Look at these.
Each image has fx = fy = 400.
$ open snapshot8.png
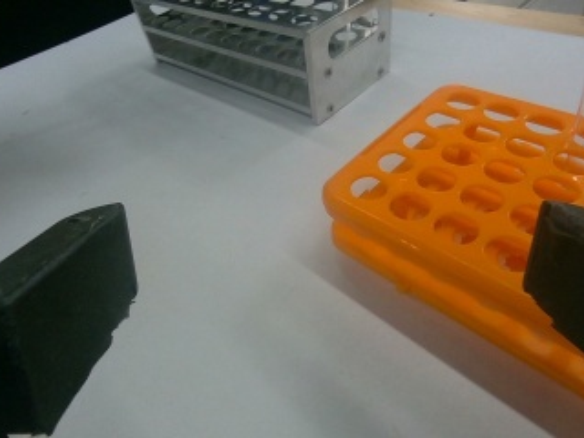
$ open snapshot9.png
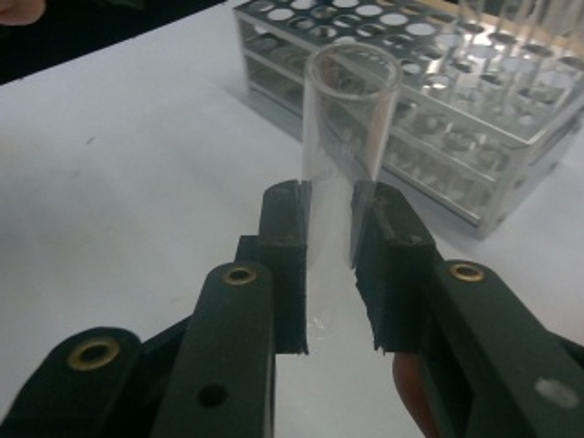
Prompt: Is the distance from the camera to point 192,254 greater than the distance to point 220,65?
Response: no

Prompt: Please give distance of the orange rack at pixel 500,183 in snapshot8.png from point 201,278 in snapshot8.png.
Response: I'd say 16.2 centimetres.

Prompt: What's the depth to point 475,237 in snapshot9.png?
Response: Roughly 24.0 centimetres from the viewpoint.

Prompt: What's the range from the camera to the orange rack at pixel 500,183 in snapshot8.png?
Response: The orange rack at pixel 500,183 in snapshot8.png sits about 17.6 centimetres away.

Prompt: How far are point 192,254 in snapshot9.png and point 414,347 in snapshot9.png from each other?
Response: Looks like 18.8 centimetres.

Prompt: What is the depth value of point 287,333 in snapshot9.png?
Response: Roughly 8.0 centimetres from the viewpoint.

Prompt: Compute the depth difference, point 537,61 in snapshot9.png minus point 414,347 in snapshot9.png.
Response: Something like 14.8 centimetres.

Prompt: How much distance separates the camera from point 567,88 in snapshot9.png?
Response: The depth is 21.0 centimetres.

